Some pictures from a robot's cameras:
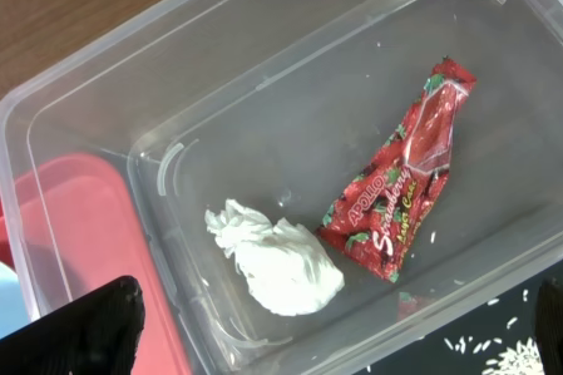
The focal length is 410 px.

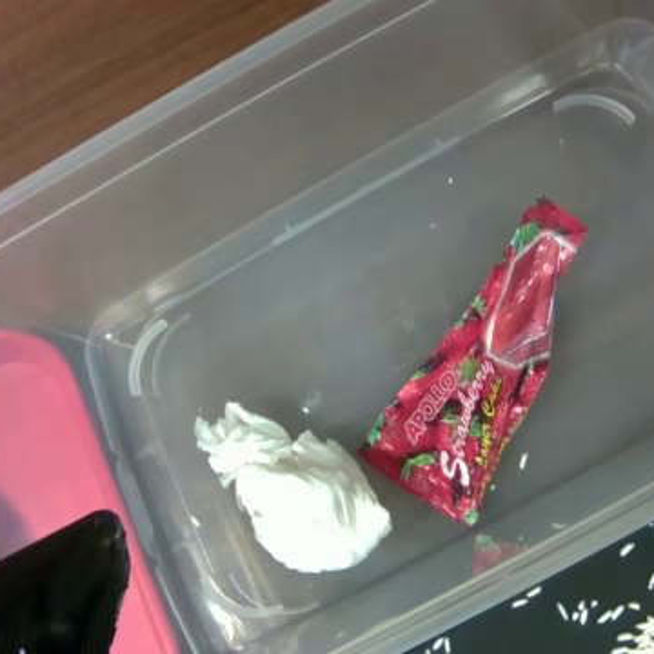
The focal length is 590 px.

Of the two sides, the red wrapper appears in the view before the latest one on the right.
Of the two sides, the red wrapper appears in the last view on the right.
